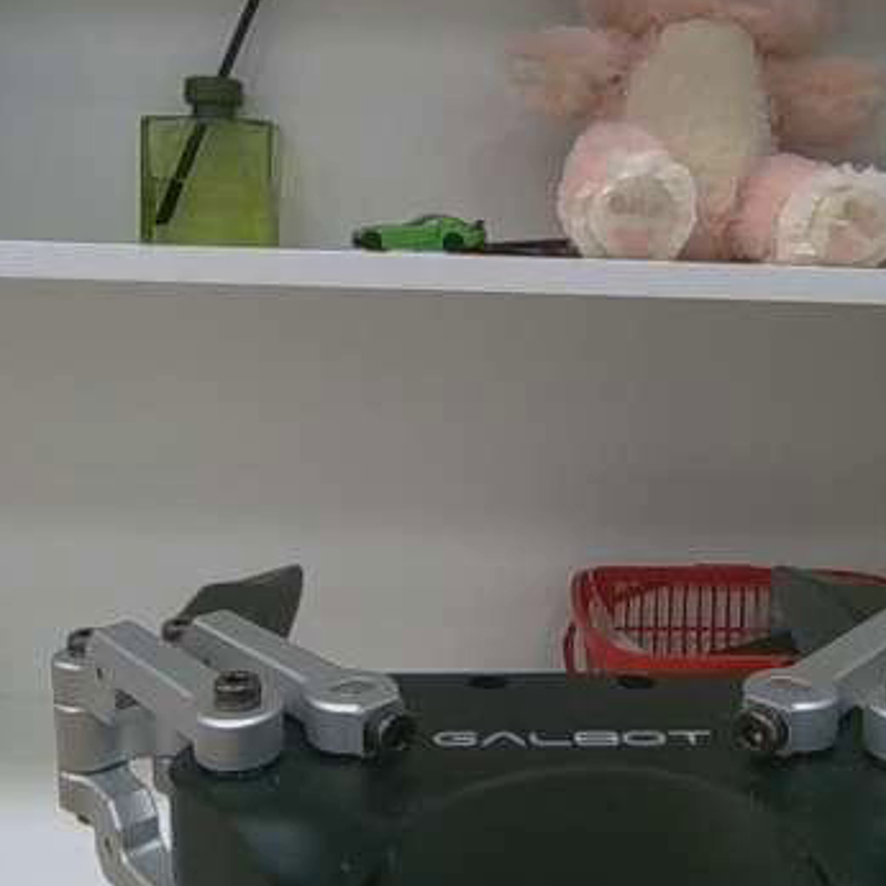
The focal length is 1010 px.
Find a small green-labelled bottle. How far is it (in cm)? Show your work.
Location: (208, 160)
Edges: (142, 161), (277, 161)
Size in the image = 277 - 142 = 135 px
Actual size ≈ 9.3 cm
Distance from the camera = focal length · actual size / size in the image = 1010 · 9.3 / 135 = 69.6 cm
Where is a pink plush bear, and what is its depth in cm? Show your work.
Location: (692, 70)
Edges: (516, 56), (871, 68)
Size in the image = √((871 - 516)² + (68 - 56)²) = 355 px
Actual size ≈ 22.9 cm
Distance from the camera = focal length · actual size / size in the image = 1010 · 22.9 / 355 = 65.2 cm
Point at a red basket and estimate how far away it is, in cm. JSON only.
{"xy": [646, 620], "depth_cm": 75.8}
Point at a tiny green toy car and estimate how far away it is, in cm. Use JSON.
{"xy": [428, 231], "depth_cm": 57.9}
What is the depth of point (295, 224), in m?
0.738
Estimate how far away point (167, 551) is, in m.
0.757
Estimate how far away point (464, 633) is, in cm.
77.2
